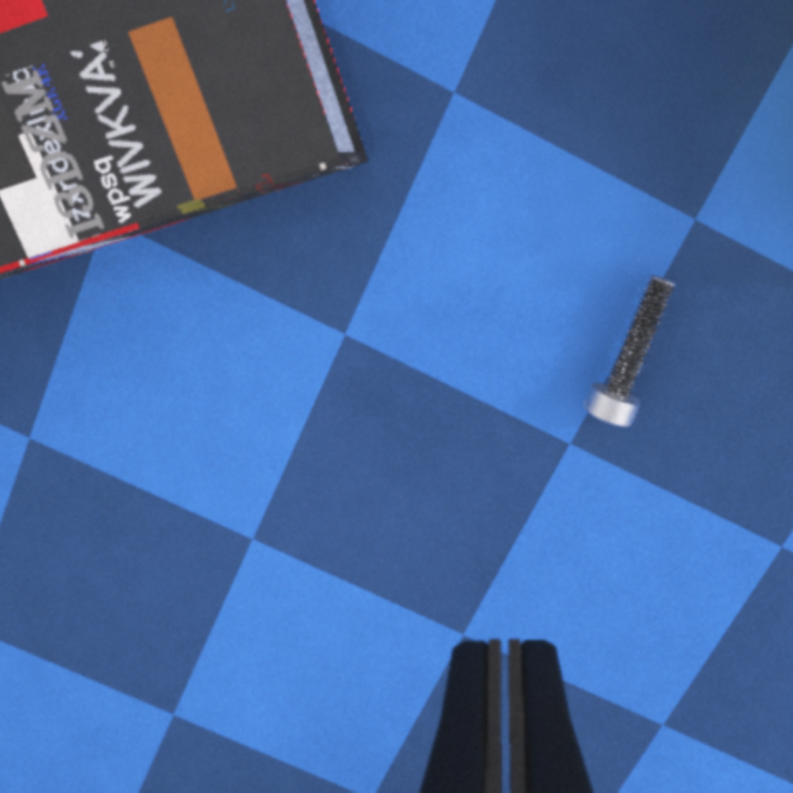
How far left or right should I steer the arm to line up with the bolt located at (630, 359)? 27mm to the right.
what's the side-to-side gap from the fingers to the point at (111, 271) 86mm to the left.
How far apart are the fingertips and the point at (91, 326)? Approx. 130mm.
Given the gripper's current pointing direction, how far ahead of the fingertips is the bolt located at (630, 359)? Approx. 76mm.
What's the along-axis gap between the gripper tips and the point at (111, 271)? Approx. 91mm.
